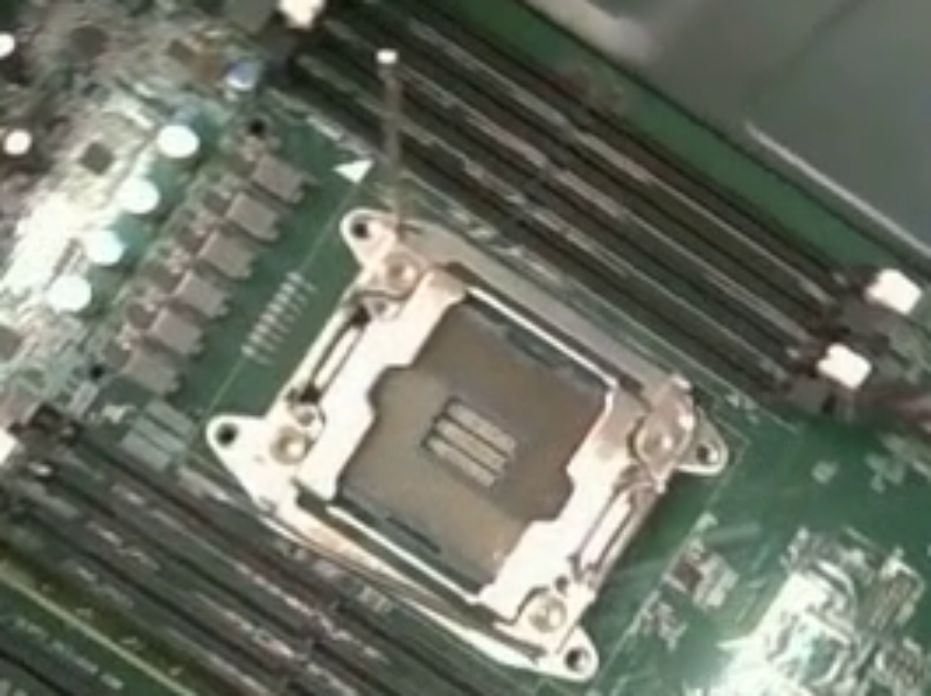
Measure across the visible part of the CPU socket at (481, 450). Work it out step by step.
Actual span ≈ 8.4 cm
Edges: (315, 346), (629, 543)
Span in pixels = √((629 − 315)² + (543 − 346)²) = 371 px
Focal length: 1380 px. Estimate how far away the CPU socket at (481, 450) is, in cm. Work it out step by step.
Depth = focal length × actual span / span in pixels = 1380 × 8.4 / 371 = 31.2 cm
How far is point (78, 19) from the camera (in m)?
0.313
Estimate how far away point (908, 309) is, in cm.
30.3
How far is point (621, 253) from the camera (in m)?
0.315
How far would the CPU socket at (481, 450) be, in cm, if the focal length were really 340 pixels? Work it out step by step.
Depth = focal length × actual span / span in pixels = 340 × 8.4 / 371 = 7.7 cm
